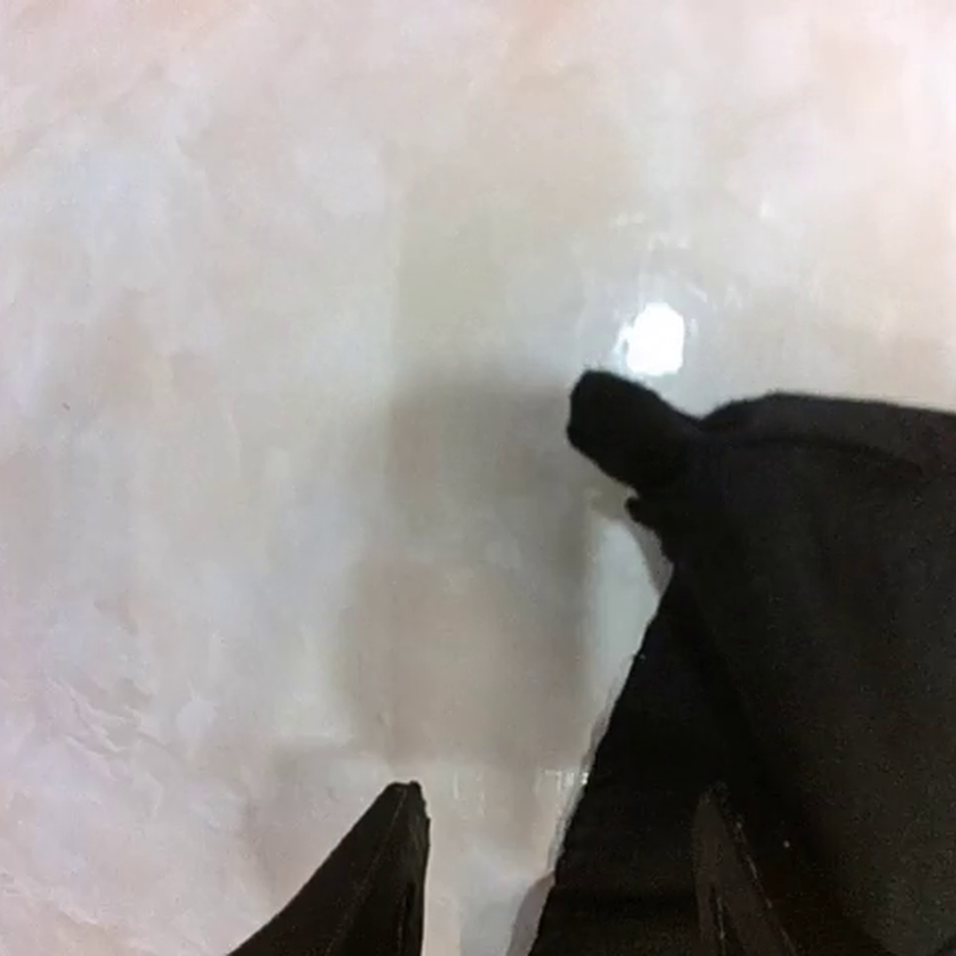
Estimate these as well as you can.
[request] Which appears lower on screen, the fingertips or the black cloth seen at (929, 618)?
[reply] The fingertips
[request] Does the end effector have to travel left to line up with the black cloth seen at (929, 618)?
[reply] No
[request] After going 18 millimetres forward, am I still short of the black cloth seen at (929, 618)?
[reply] Yes
